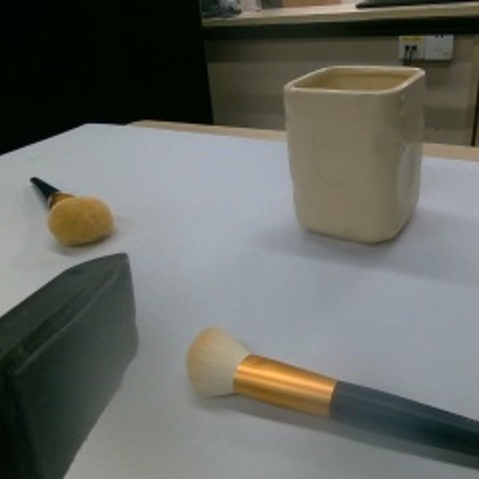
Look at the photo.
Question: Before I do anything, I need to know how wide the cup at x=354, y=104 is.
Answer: about 91mm

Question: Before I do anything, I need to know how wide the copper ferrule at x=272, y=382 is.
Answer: about 17mm

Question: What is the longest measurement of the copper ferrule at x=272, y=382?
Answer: about 45mm

